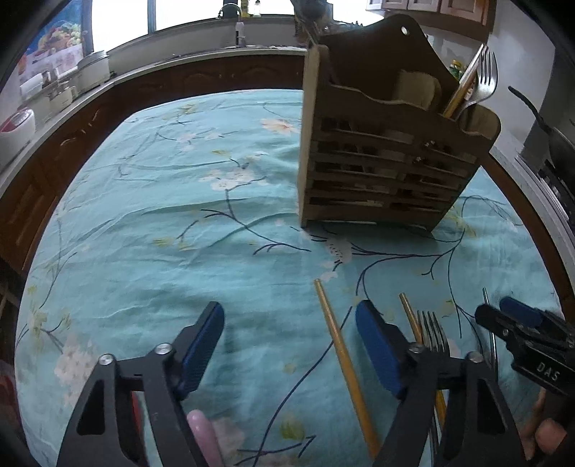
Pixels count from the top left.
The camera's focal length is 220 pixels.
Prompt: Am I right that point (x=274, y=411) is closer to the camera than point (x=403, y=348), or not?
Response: No

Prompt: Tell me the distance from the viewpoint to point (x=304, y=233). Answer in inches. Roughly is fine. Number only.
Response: 8

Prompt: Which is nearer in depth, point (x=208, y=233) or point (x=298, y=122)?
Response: point (x=208, y=233)

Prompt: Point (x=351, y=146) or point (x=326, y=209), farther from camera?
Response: point (x=326, y=209)

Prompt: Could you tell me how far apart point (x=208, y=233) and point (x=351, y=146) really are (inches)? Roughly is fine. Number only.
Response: 5

